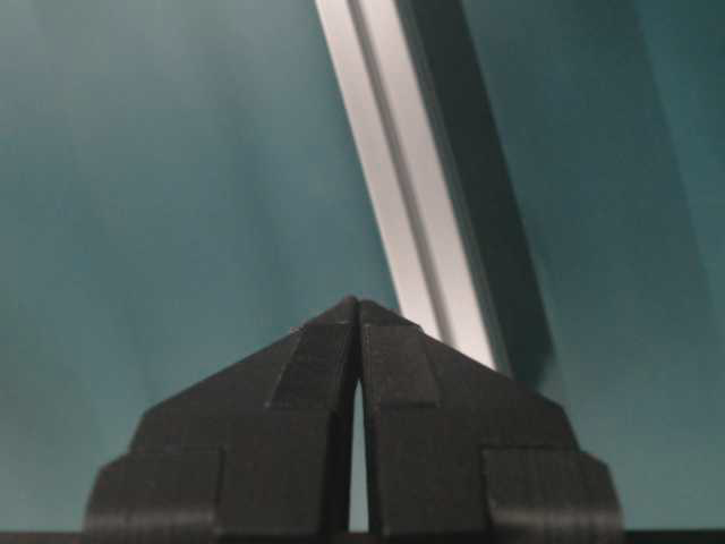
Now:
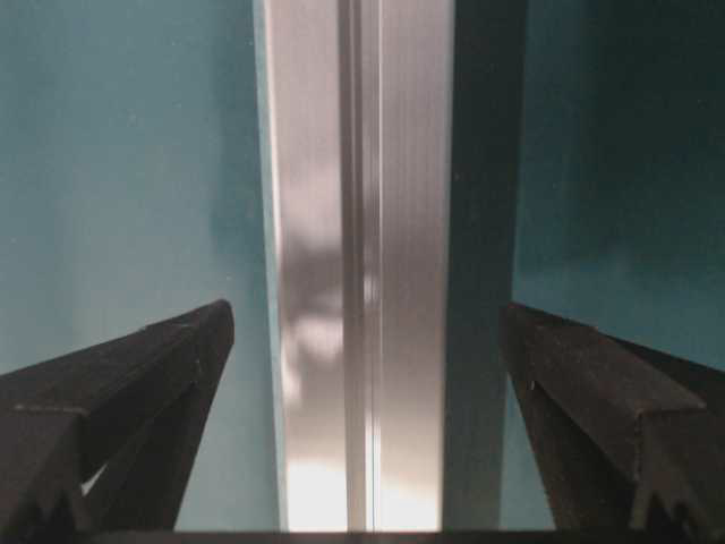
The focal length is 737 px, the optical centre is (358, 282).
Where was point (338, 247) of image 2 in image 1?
[385, 140]
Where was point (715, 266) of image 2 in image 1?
[620, 141]
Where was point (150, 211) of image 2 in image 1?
[317, 201]
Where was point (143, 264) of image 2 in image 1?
[318, 231]
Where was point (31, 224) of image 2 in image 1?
[261, 225]
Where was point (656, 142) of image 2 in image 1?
[561, 86]
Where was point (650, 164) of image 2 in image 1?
[563, 98]
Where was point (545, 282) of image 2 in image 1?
[530, 178]
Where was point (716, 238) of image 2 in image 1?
[614, 125]
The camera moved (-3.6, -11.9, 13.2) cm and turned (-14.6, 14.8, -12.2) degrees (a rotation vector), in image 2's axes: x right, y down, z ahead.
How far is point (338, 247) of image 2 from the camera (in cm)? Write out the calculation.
In image 1: (385, 140)
Lens distortion: small
Corrected for the turn = (385, 140) rotated by (14.6, -14.8, 12.2) degrees = (241, -86)
Shift in y = -86 − 247 = -333 px
Pixels from centre = -86 − 282 = -368 px
Depth = (focal length × move down − pixels from centre × move ahead) / shift = (737 × (-11.9) − (-368) × 13.2) / (-333) = (-8770.3 − (-4857.6)) / (-333) = -3912.7 / (-333) = 11.7 cm
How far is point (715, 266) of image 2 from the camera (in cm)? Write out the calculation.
In image 1: (620, 141)
Lens distortion: small
Corrected for the turn = (620, 141) rotated by (14.6, -14.8, 12.2) degrees = (475, -10)
Shift in y = -10 − 266 = -276 px
Pixels from centre = -10 − 282 = -292 px
Depth = (focal length × move down − pixels from centre × move ahead) / shift = (737 × (-11.9) − (-292) × 13.2) / (-276) = (-8770.3 − (-3854.4)) / (-276) = -4915.9 / (-276) = 17.8 cm
